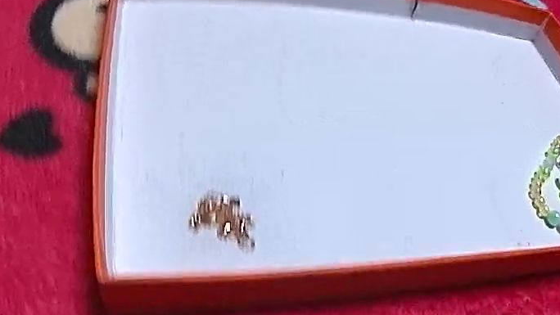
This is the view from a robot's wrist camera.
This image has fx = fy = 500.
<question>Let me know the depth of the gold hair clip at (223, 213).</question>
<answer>19.7 cm</answer>
